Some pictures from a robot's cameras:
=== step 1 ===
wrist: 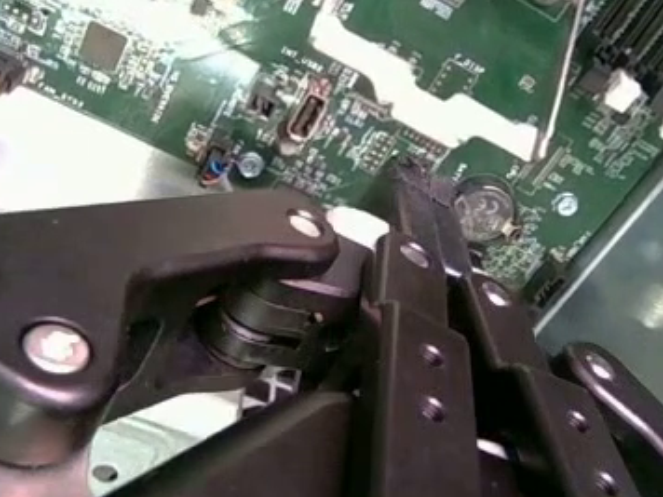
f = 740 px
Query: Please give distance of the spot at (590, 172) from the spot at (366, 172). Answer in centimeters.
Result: Approximately 7.1 cm.
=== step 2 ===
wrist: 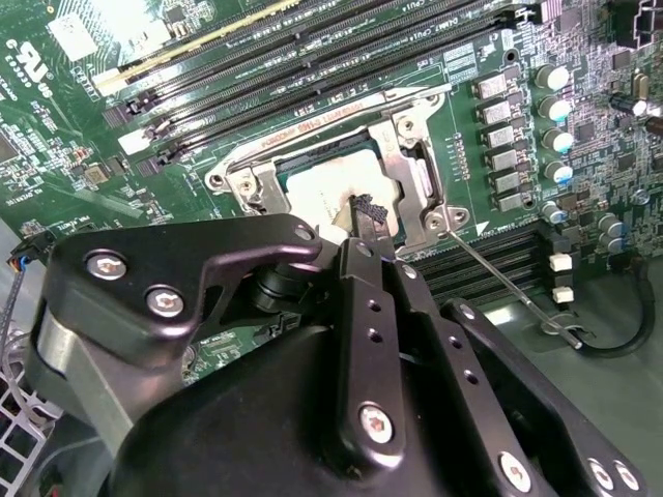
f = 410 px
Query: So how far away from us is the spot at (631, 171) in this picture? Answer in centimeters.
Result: Approximately 18.1 cm.
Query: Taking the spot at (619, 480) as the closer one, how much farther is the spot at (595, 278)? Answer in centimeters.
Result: Approximately 13.3 cm.
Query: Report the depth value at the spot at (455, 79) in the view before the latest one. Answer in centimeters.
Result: Approximately 21.3 cm.
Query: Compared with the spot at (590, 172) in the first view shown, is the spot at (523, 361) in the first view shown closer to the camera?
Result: Yes.
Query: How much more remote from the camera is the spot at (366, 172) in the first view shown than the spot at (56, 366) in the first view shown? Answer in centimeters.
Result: Approximately 15.8 cm.
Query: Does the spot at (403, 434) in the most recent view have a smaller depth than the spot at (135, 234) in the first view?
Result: Yes.
